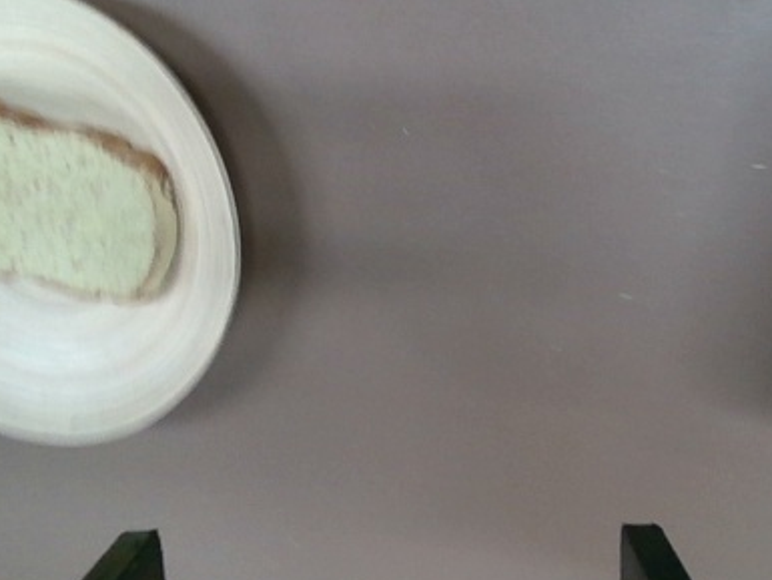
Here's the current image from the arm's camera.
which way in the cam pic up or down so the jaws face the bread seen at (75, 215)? up
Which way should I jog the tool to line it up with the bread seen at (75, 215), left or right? left
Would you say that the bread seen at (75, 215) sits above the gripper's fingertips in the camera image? yes
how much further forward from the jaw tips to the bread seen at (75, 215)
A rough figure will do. 34 cm
